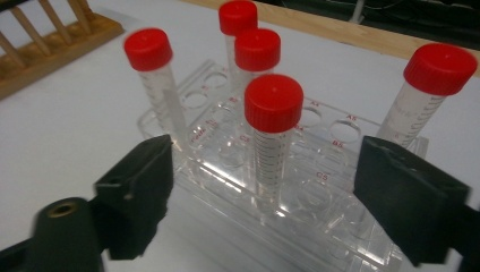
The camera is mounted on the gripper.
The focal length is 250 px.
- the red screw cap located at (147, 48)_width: 1.9 cm
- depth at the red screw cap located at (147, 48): 10.8 cm
